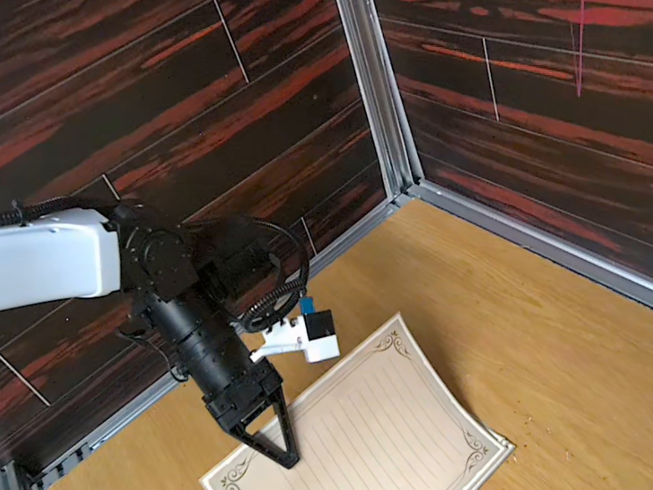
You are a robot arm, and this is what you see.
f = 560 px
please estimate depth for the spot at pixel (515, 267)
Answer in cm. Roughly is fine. It's roughly 75 centimeters from the lens.
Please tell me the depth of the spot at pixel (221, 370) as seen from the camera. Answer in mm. It's about 511 millimeters away.
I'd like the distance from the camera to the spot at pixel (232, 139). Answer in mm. Around 817 millimeters.
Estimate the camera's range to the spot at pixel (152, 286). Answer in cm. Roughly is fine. About 47 centimeters.
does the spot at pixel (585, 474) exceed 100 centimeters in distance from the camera No
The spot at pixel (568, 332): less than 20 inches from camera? No
